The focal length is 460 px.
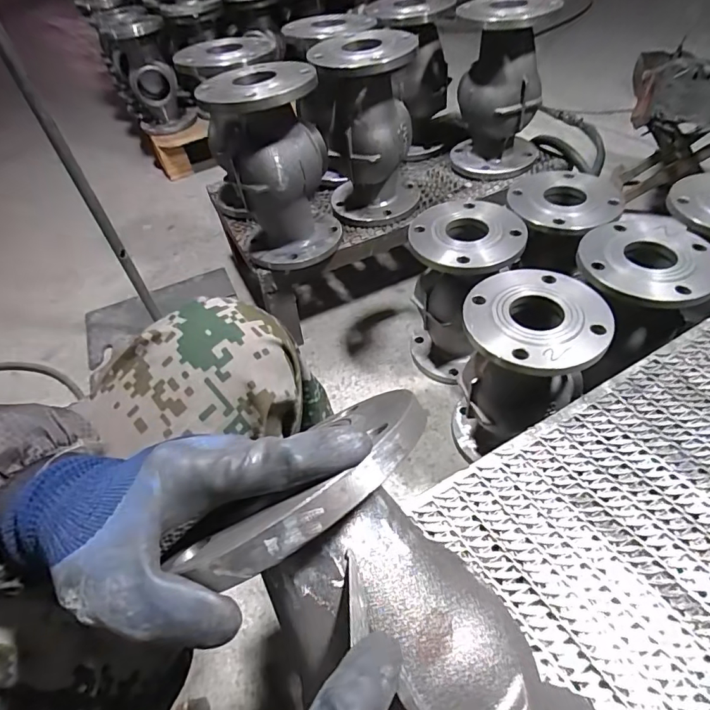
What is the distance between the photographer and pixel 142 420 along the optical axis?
0.300 metres

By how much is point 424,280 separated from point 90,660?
643 millimetres

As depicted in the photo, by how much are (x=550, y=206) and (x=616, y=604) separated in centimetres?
56.7

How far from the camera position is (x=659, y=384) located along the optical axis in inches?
22.66

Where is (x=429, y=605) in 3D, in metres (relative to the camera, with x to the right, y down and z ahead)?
(0.038, 0.127, 0.233)

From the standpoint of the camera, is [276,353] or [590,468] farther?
[590,468]

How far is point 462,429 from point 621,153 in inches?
41.32

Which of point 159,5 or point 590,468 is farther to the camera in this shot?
point 159,5

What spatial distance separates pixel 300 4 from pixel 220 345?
1.389 meters

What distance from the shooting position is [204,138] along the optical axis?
4.590ft

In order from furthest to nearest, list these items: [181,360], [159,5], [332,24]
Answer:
[159,5] > [332,24] > [181,360]

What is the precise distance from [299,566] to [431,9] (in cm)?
94.1

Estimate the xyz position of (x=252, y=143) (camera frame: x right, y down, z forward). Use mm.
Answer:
(-156, -322, 701)

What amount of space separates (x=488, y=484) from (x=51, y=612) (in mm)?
411

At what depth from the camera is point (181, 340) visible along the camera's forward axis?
0.313 metres

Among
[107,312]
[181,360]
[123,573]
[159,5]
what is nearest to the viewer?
[123,573]

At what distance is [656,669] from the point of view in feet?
1.291

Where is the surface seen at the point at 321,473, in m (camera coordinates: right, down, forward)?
(-0.015, 0.052, 0.202)

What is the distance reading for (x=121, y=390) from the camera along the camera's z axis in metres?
0.310

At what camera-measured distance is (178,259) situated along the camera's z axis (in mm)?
1227

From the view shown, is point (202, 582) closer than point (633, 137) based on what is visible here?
Yes

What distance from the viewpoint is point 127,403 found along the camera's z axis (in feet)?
1.002

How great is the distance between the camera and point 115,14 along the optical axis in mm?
1247
